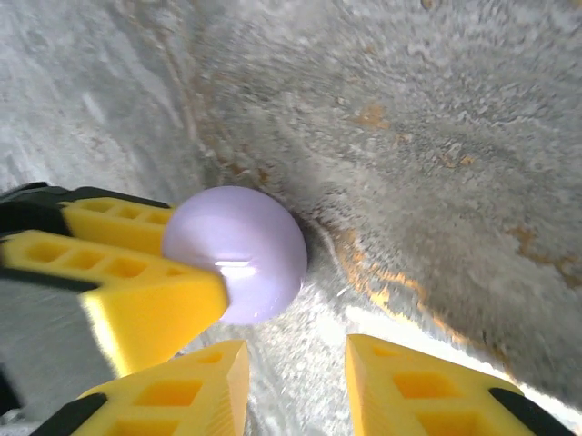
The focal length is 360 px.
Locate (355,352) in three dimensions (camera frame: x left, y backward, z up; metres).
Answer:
(-0.014, -0.080, -0.030)

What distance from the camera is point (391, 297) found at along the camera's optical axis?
0.345ft

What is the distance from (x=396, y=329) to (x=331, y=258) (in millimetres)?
29

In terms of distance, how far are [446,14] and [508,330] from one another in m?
0.07

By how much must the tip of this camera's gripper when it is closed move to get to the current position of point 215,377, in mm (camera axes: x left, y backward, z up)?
(16, 24, 4)

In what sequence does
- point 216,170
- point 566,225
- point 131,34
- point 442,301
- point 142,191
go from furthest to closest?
point 142,191
point 131,34
point 216,170
point 442,301
point 566,225

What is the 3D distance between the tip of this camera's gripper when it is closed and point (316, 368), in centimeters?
4.9

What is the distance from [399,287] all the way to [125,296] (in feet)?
0.25

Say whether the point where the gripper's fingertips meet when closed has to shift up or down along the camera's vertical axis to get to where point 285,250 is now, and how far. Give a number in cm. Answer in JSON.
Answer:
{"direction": "up", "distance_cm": 2.6}

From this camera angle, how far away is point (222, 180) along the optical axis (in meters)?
0.15

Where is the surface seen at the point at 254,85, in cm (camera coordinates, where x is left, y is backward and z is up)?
(1.3, -12.3, 4.6)

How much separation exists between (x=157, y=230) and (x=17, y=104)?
1.075 feet

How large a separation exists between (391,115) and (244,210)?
50 millimetres

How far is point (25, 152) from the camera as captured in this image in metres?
0.37

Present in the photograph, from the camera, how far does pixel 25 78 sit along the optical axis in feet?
1.01

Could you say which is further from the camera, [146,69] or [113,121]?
[113,121]

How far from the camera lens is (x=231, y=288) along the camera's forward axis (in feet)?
0.37

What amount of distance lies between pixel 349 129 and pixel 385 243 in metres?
0.03

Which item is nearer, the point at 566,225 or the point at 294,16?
the point at 566,225

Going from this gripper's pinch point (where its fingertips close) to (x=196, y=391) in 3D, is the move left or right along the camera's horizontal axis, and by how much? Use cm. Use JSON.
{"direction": "left", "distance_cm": 2.0}

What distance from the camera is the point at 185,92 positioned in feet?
0.50

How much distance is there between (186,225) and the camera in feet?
0.36

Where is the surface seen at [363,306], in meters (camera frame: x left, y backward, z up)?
(-0.023, -0.113, -0.028)

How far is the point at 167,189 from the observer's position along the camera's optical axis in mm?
181

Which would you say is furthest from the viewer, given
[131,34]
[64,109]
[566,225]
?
[64,109]

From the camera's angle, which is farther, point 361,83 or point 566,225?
point 361,83

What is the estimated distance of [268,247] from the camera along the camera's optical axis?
0.351 ft
